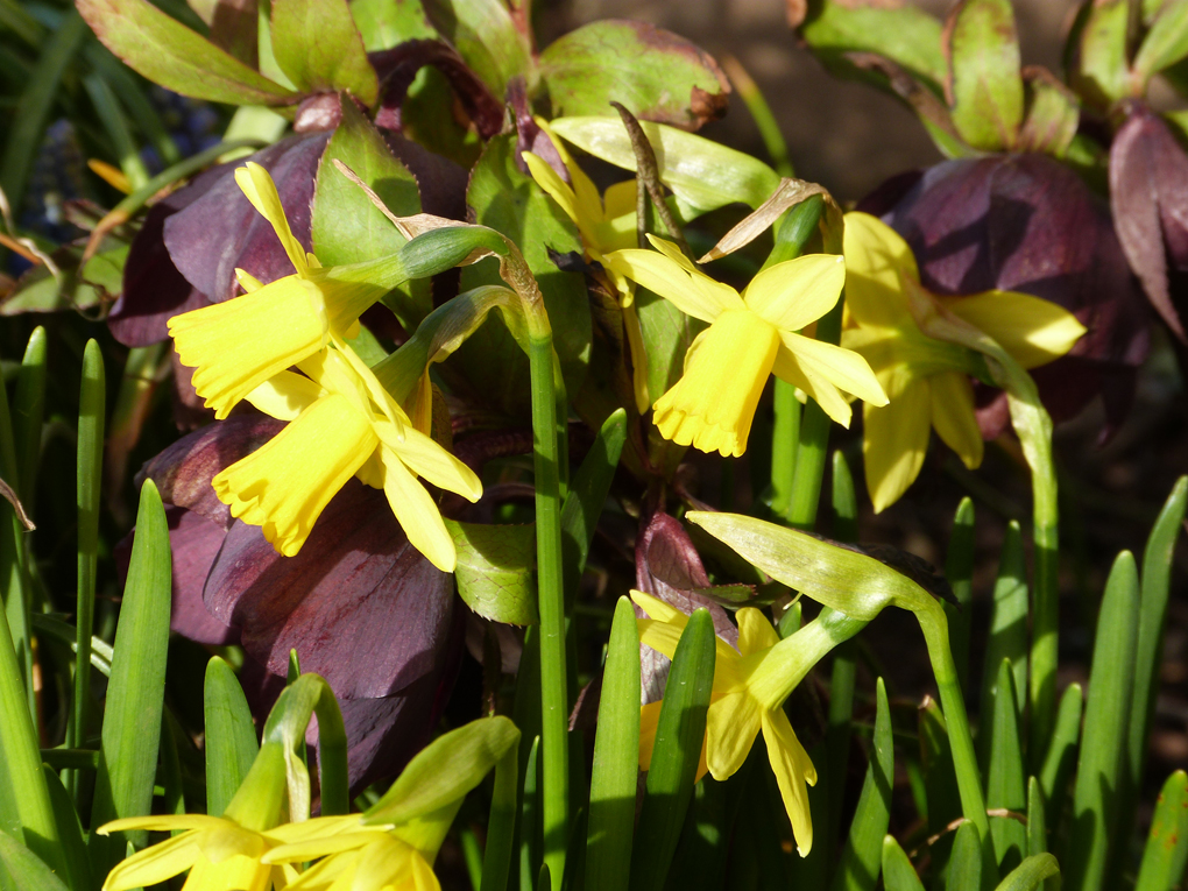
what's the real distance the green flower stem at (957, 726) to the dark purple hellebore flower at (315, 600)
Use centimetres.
Looks like 12 centimetres.
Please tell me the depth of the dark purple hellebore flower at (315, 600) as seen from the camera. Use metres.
It's 0.26 metres away.
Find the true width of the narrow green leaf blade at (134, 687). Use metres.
It measures about 0.01 metres.
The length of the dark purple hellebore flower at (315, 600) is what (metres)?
I'd say 0.07 metres.
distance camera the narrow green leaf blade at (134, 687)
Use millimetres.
The depth is 251 millimetres.
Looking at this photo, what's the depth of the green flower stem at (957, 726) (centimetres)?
It's about 26 centimetres away.
